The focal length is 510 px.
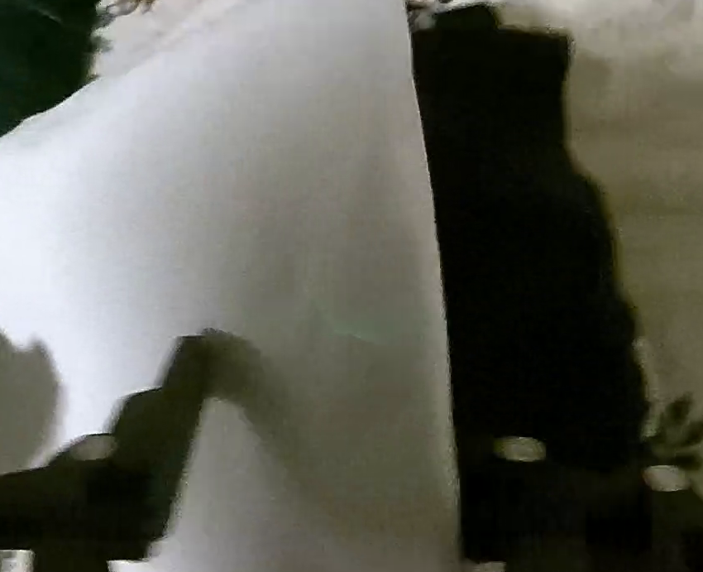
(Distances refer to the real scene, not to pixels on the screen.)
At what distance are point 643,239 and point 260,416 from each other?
0.157 meters

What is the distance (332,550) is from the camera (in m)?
0.116

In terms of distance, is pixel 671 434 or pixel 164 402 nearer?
pixel 164 402

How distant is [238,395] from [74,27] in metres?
0.449

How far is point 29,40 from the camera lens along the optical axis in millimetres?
361

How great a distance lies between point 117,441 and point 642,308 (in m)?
0.182

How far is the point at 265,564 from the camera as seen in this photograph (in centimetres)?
12.1

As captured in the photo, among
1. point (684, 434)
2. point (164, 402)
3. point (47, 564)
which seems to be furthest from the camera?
point (684, 434)

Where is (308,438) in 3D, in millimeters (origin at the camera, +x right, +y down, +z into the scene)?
(-10, 36, 117)

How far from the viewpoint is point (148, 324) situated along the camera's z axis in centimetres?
11.3

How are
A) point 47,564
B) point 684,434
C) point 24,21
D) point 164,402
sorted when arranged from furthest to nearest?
point 24,21 > point 684,434 > point 164,402 > point 47,564

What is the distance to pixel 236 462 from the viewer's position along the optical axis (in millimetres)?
121

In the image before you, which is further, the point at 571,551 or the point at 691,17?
the point at 691,17

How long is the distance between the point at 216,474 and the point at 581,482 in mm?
88

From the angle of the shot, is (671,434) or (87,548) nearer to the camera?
(87,548)

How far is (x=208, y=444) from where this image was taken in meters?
0.121

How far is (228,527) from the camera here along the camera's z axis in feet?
0.403

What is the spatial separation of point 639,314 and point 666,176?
2.22 inches

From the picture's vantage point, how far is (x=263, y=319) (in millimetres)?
106

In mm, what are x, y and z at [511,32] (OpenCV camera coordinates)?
(76, -113, 206)

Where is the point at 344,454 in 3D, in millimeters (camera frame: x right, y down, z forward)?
(-1, 39, 114)

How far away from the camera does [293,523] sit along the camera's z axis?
0.391 feet
